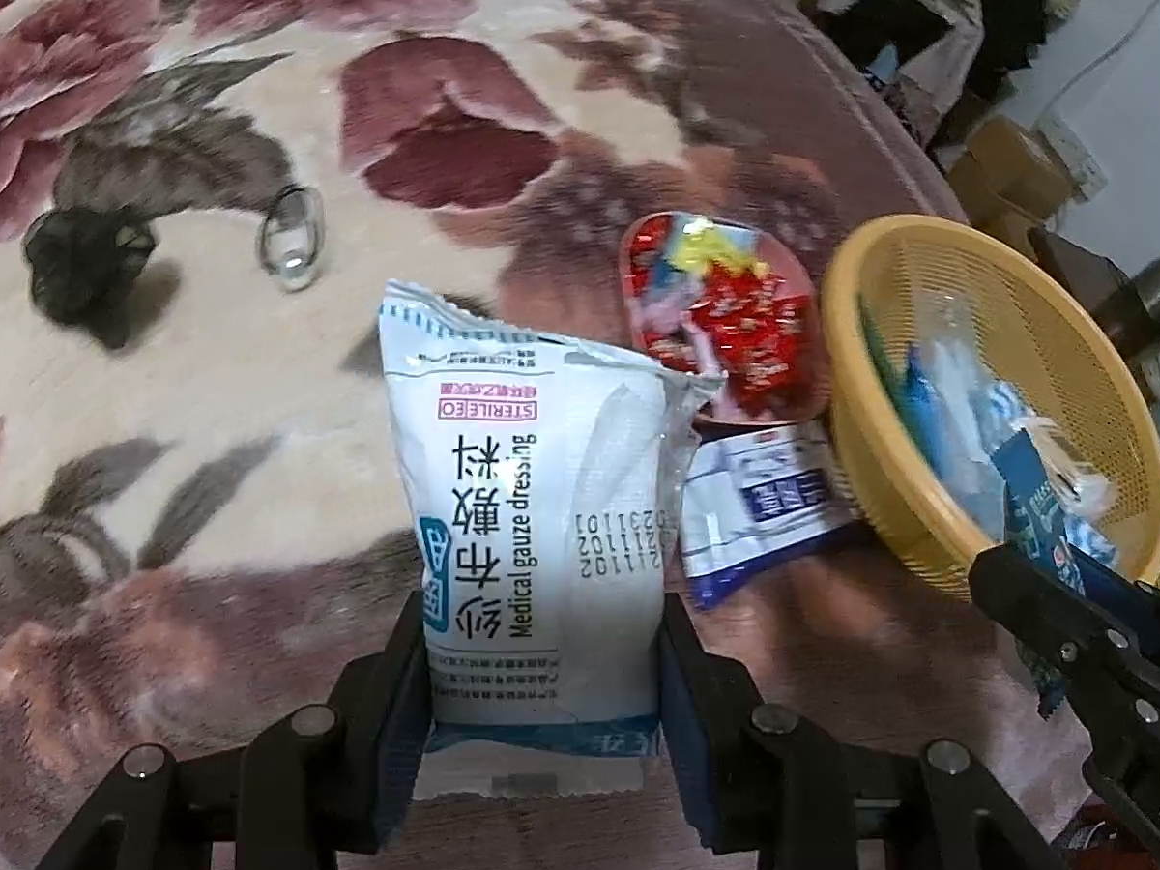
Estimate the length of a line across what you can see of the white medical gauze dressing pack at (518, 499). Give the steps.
Physical size ≈ 7.3 cm
Edge pixels: (478, 729), (547, 333)
Size in the image = sqrt((547 - 478)^2 + (729 - 333)^2) = 402 px
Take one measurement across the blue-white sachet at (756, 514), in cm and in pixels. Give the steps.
Physical size ≈ 7.3 cm
Edge pixels: (725, 436), (777, 564)
Size in the image = sqrt((777 - 725)^2 + (564 - 436)^2) = 138 px
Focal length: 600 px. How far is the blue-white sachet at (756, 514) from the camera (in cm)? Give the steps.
Distance = focal length * physical size / size in the image = 600 * 7.3 / 138 = 31.7 cm
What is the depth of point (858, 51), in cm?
113.8
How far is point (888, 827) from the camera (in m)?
0.06
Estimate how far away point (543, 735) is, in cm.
10.3
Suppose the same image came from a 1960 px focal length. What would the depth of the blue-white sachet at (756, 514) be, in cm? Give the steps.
Distance = focal length * physical size / size in the image = 1960 * 7.3 / 138 = 103.7 cm
